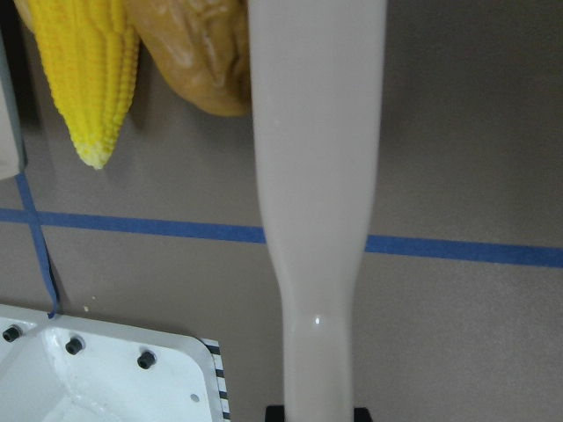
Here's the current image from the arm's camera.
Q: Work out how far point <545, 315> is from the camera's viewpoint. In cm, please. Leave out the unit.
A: 19.5
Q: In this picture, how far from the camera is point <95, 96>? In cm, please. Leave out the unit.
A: 18.6
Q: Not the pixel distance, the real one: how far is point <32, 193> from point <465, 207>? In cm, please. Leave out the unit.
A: 26.3
